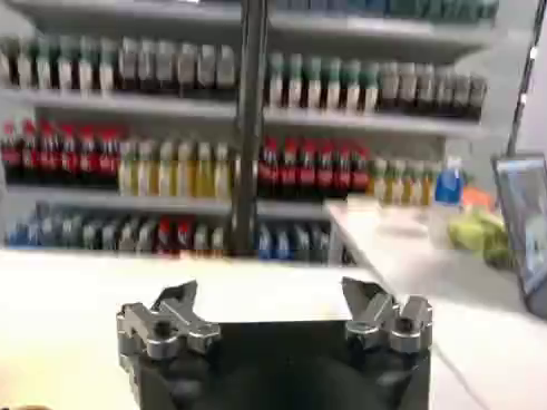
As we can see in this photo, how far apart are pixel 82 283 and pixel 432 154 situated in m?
1.36

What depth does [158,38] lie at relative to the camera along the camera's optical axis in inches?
50.40

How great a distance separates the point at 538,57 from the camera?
6.069 ft

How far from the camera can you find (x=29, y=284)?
1.406 feet

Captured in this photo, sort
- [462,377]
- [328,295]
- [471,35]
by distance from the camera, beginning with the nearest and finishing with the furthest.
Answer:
[462,377], [328,295], [471,35]

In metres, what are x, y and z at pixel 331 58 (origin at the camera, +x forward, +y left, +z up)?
(1.329, -0.205, 0.522)

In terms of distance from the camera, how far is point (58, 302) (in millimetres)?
404

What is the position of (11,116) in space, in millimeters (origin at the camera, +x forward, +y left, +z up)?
(1311, 956, 323)

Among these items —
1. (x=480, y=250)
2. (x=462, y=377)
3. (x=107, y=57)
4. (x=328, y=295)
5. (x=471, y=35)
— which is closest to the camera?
(x=462, y=377)

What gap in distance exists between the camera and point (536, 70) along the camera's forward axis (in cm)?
187.0

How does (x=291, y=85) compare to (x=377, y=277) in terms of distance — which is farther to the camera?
(x=291, y=85)

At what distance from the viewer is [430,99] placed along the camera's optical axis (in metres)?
1.32

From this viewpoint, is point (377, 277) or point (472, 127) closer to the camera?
point (377, 277)

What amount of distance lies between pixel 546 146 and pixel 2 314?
2399 millimetres

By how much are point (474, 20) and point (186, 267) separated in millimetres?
1455

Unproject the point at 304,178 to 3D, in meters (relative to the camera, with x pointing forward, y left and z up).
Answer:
(1.153, -0.096, 0.081)

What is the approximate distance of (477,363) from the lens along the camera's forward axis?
38.0 centimetres

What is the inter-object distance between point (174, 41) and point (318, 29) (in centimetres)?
48.7

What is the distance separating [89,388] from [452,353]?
0.36 m

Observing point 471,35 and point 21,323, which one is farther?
point 471,35

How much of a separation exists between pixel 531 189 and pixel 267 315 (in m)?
0.50

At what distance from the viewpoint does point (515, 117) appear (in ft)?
4.50

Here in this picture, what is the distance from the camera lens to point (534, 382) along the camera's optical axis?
36.2cm
